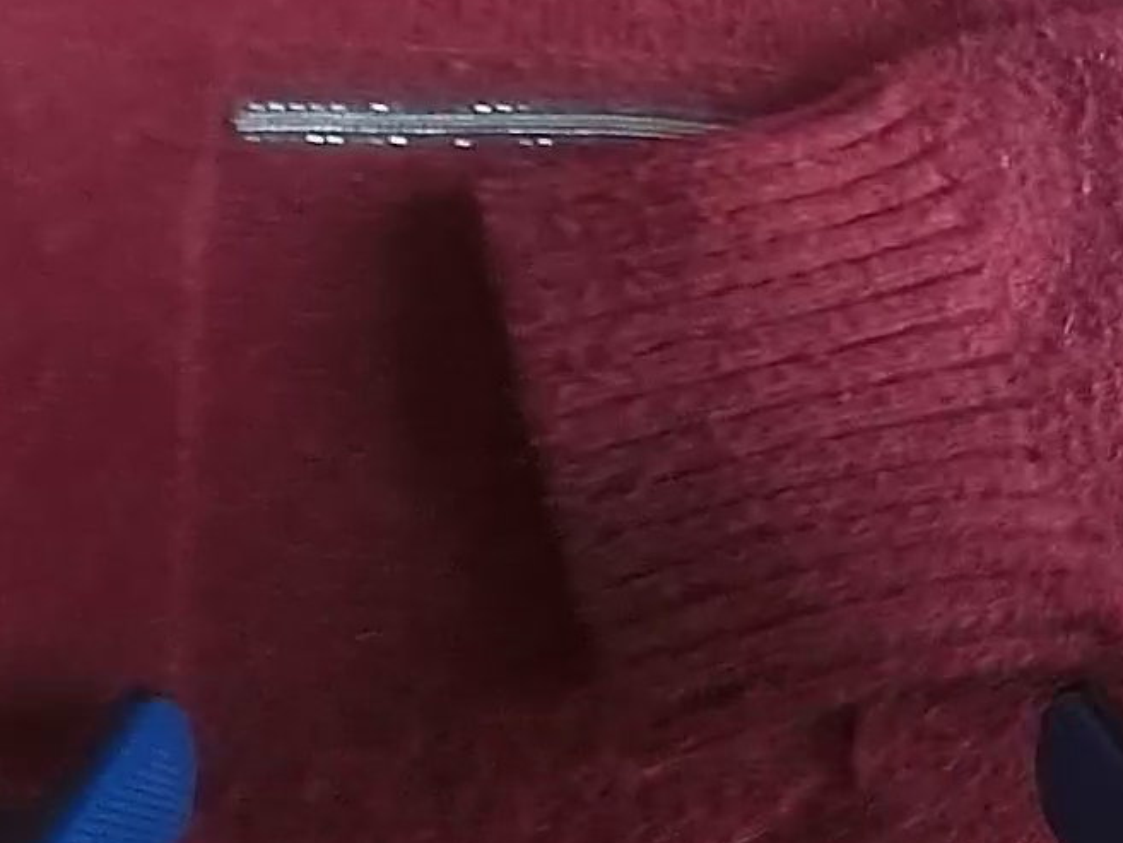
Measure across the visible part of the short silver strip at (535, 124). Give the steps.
Real size ≈ 6.8 cm
Edge pixels: (233, 124), (718, 124)
Apparent size = 718 - 233 = 485 px
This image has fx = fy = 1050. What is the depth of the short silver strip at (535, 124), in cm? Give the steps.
Distance = focal length * real size / apparent size = 1050 * 6.8 / 485 = 14.7 cm
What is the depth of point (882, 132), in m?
0.14
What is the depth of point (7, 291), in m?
0.12
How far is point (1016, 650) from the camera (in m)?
0.12
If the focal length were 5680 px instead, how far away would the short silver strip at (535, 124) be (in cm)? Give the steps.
Distance = focal length * real size / apparent size = 5680 * 6.8 / 485 = 79.6 cm
